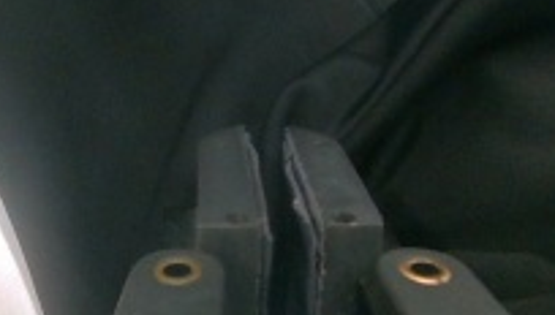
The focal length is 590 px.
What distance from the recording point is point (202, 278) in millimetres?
69

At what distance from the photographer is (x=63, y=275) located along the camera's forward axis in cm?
11.8

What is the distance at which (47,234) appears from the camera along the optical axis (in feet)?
0.415

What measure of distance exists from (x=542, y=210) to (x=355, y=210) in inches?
2.62

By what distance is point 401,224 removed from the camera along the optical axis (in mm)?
128

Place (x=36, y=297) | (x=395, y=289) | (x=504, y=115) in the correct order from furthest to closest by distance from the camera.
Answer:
(x=504, y=115) > (x=36, y=297) > (x=395, y=289)

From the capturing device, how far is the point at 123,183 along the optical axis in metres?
0.137

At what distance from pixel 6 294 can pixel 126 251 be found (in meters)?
0.030

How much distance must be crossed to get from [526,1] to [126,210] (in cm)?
12.0

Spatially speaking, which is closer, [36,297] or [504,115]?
[36,297]

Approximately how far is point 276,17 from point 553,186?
3.45 inches

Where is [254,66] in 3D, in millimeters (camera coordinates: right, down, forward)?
(-7, -26, 166)

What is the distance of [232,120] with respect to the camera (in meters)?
0.152

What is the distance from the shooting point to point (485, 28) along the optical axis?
16.5 cm

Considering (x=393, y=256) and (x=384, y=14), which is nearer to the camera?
(x=393, y=256)

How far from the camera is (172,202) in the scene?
132 millimetres

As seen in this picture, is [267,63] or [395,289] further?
[267,63]

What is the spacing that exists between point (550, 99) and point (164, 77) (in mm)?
101

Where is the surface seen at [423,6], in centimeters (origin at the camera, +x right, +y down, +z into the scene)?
(4.0, -4.2, 16.8)

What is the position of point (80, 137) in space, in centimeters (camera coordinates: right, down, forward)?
(-5.1, -0.5, 14.9)

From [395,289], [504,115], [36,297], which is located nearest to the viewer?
[395,289]

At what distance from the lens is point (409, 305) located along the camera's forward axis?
0.066m

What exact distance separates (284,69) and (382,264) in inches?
3.91
